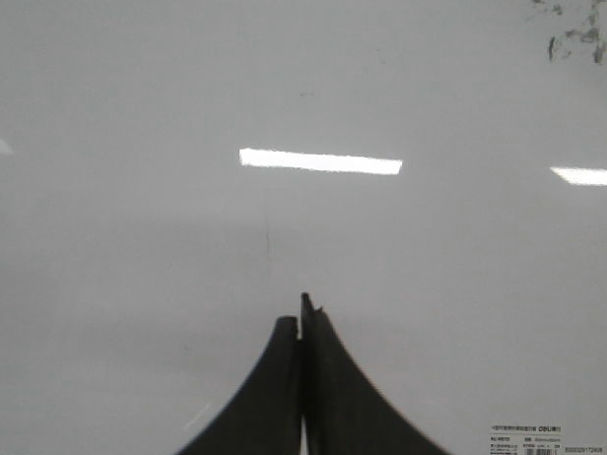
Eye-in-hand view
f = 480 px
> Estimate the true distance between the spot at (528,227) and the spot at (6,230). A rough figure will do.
34 cm
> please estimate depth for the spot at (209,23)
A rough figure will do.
31 cm
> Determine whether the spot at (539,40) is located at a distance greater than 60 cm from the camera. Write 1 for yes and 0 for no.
0
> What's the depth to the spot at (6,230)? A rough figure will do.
31 cm
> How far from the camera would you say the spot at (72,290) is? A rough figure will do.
32 cm
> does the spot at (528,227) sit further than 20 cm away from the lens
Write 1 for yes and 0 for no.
1
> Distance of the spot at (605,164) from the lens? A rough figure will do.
33 cm
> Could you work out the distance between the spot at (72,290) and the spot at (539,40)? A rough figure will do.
35 cm
